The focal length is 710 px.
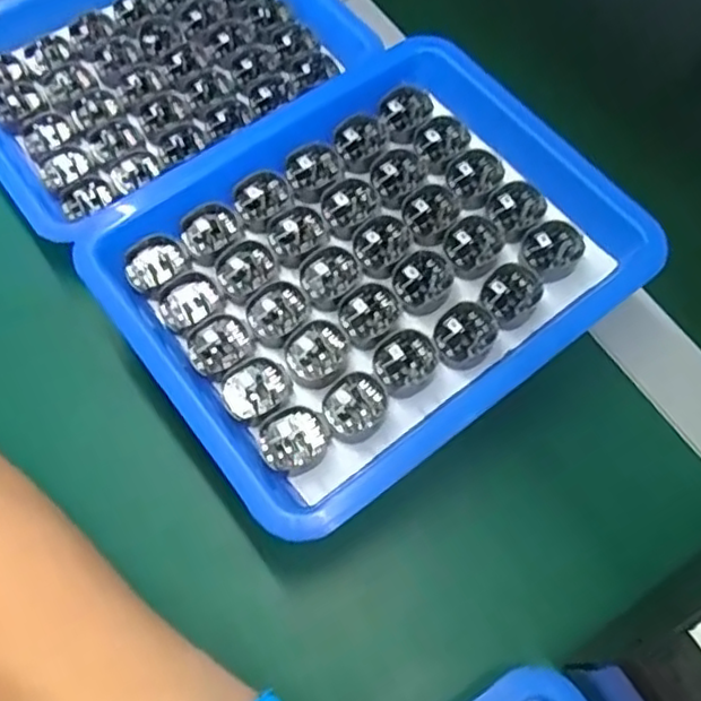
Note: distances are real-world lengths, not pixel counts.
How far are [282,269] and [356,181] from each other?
2.32 inches

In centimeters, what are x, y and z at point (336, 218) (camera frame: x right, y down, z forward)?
(-0.7, -6.2, 33.2)

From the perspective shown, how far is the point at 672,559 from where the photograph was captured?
0.299 m

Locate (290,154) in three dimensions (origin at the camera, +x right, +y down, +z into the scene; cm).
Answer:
(-2.9, -9.5, 34.2)

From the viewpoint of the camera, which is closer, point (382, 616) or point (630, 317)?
point (382, 616)

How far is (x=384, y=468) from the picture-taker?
269mm

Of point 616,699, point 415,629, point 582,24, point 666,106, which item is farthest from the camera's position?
point 582,24

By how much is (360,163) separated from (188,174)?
82 millimetres

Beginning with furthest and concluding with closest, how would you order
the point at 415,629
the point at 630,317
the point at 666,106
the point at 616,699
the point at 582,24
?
the point at 582,24 > the point at 666,106 > the point at 630,317 > the point at 415,629 > the point at 616,699

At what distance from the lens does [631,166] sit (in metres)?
1.303

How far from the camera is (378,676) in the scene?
0.298m

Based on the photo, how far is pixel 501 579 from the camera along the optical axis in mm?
312

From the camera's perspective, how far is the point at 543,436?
1.081 feet

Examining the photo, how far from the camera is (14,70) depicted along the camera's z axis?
407mm

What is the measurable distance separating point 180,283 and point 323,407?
8.6 centimetres

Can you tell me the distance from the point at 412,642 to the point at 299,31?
1.111 ft

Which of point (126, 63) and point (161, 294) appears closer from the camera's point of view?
point (161, 294)

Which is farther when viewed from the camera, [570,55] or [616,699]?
[570,55]

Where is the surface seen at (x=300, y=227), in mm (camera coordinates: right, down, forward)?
(-23, -57, 328)

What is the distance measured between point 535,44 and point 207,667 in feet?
6.092

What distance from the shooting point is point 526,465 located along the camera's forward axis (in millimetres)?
328

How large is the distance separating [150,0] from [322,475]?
314mm

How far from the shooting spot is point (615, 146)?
1.292 meters
